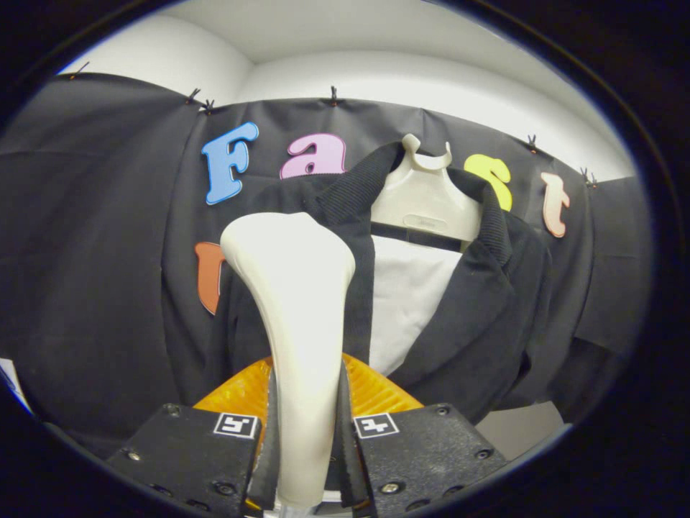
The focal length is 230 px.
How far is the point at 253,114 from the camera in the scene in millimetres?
670

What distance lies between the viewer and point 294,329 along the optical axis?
0.12 meters

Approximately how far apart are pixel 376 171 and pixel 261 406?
0.23 metres

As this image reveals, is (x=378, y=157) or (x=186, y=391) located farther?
(x=186, y=391)

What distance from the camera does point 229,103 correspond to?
71.0cm

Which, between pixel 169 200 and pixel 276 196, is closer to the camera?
pixel 276 196

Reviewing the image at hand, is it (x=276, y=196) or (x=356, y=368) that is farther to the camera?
(x=276, y=196)

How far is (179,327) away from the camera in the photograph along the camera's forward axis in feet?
2.30

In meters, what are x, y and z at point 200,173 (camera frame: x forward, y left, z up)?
(0.694, 0.530, 0.378)

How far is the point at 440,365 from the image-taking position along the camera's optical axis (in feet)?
0.60

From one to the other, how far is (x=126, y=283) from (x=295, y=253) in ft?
2.58

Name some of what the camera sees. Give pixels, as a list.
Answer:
- cream hanger (425, 198)

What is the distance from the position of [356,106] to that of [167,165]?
737mm

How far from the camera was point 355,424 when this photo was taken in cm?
6.1

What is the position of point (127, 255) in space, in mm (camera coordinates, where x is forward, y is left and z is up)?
(502, 700, 16)

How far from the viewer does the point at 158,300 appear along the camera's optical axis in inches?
25.41

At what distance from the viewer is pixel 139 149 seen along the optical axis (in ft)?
1.46

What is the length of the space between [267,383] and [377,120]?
84.9 centimetres
